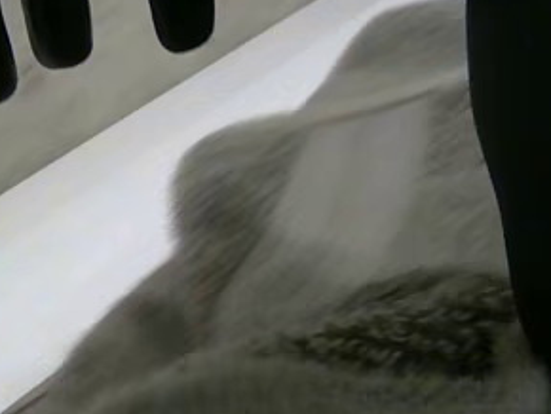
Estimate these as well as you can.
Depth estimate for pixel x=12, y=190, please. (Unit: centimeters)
about 59.8 cm
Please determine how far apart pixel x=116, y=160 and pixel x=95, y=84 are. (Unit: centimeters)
about 12.8 cm
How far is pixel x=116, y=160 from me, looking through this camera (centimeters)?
about 56.2 cm
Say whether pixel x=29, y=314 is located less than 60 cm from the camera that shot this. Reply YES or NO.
YES
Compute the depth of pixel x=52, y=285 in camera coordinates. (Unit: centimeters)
about 39.6 cm
